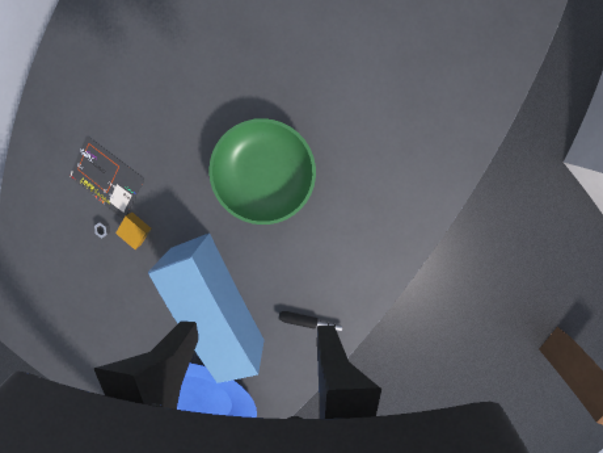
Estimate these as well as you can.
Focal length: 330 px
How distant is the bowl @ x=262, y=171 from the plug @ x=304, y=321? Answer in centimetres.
16.1 cm.
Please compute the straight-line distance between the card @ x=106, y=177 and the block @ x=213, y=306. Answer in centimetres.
17.7 cm.
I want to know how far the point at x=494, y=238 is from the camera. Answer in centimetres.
112.1 cm.
